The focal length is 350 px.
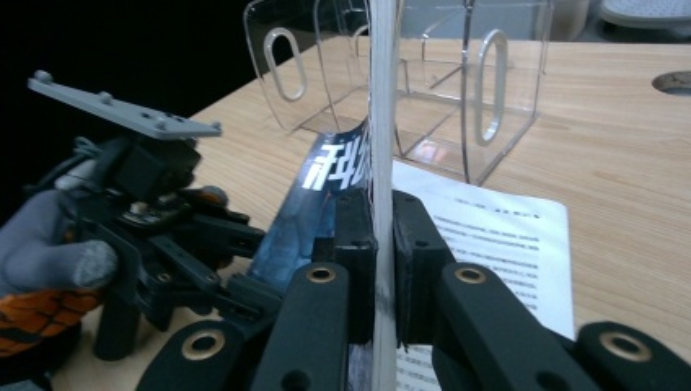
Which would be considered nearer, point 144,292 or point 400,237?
point 400,237

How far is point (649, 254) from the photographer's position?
0.205 meters

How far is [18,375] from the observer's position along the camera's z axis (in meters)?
0.236

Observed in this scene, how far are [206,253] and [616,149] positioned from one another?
31.7 cm

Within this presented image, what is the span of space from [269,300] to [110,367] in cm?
15.2

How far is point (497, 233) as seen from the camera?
0.791ft

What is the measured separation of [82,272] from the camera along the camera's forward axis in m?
0.176

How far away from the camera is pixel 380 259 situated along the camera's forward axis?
3.53 inches

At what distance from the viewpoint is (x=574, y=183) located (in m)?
0.259

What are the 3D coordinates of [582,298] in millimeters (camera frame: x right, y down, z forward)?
(133, 57, 196)

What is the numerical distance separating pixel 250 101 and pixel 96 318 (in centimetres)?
35.5

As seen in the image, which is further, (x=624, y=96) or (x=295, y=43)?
(x=295, y=43)

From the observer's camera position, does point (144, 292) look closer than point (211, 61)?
Yes

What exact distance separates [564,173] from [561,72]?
0.175 meters

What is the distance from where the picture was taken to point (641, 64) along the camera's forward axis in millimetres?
355

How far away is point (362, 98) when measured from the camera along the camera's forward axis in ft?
1.478

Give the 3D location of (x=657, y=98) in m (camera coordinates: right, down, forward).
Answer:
(0.275, -0.086, 0.308)
